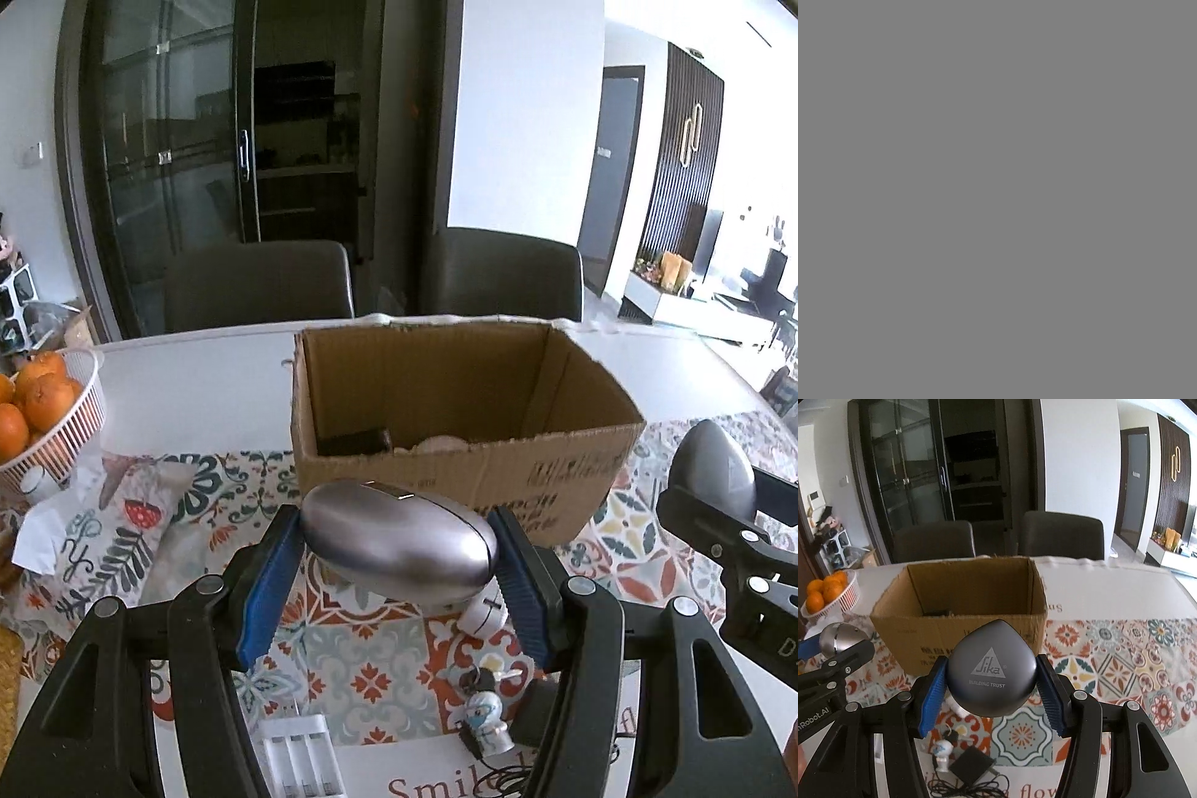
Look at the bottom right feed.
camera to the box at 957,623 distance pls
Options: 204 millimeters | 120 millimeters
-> 204 millimeters
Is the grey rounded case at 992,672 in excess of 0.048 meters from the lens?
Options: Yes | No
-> Yes
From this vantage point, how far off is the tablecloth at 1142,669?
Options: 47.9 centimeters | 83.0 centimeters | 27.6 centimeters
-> 27.6 centimeters
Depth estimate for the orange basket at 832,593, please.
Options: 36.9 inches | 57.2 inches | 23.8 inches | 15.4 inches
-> 15.4 inches
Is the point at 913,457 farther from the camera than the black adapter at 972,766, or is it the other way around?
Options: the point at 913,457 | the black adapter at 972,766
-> the point at 913,457
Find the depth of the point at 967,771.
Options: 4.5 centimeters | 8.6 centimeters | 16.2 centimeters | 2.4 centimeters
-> 16.2 centimeters
